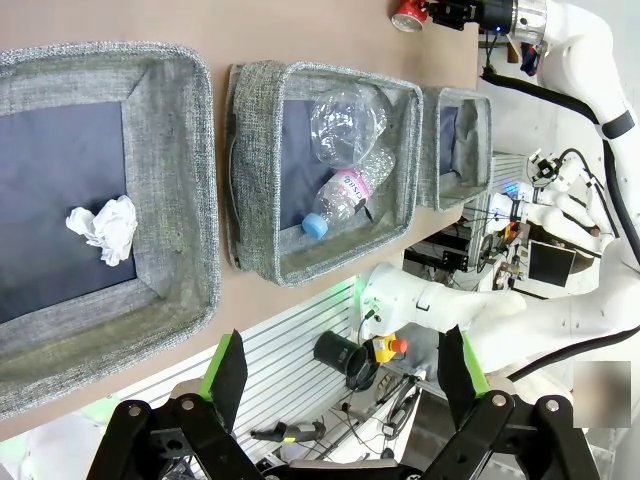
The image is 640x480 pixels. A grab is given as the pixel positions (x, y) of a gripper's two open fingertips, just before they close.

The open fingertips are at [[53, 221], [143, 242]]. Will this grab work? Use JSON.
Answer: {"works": false, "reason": "blocked"}

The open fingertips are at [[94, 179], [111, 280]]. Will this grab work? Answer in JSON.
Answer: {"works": true}

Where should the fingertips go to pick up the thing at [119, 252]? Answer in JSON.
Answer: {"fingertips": [[79, 191], [126, 261]]}

